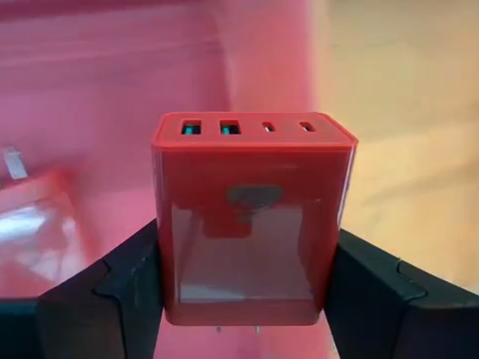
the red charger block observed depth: 7.7 centimeters
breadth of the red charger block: 4.4 centimeters
